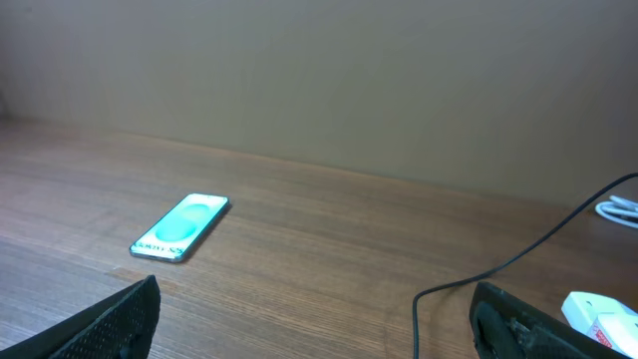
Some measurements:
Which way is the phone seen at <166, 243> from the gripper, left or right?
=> left
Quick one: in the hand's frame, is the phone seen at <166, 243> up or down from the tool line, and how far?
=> 0.161 m down.
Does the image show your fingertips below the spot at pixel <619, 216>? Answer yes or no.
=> Yes.
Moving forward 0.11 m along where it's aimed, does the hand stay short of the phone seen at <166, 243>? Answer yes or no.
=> Yes.
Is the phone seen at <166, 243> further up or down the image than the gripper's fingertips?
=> Up.
